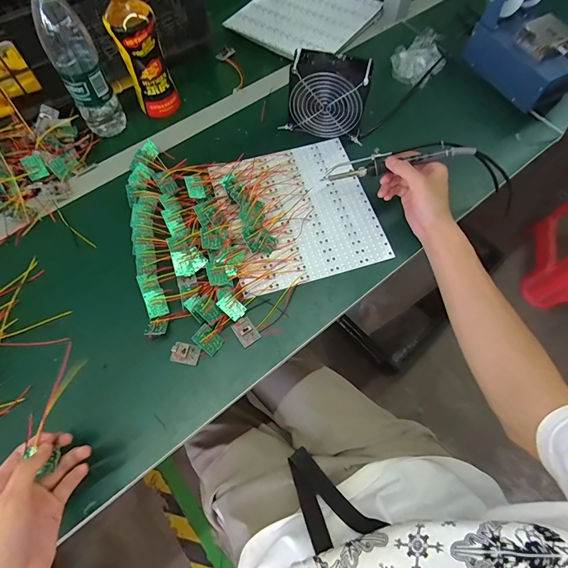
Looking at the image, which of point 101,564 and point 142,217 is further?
point 101,564

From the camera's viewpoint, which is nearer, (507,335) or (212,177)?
(507,335)

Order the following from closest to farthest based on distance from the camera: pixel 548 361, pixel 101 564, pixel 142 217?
1. pixel 548 361
2. pixel 142 217
3. pixel 101 564

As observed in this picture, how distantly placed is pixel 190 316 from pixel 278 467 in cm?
25.7

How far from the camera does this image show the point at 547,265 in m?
1.26

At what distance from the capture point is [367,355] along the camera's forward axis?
118.4 cm

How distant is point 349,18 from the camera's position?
2.341 feet

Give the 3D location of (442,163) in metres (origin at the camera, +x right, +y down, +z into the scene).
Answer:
(0.224, -0.171, 0.493)

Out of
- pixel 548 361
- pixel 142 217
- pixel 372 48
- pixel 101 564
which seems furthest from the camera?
pixel 101 564

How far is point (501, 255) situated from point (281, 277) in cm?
111.9

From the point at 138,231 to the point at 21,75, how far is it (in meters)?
0.36

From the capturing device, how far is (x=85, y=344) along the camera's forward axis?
1.500 feet

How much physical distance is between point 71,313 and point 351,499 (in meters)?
0.46

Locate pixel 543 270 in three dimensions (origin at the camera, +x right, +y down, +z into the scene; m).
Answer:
(0.943, -0.050, 1.267)

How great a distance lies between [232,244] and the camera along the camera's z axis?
50.6cm

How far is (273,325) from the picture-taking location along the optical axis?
1.541 ft

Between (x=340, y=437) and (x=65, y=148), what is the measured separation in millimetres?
630

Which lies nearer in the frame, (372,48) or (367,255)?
(367,255)

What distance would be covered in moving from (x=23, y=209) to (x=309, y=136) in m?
0.47

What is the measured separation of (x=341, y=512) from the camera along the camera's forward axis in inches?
18.00

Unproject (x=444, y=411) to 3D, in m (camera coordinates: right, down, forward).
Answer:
(0.521, 0.414, 1.130)

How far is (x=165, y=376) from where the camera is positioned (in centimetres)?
44.9

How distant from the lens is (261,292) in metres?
0.49
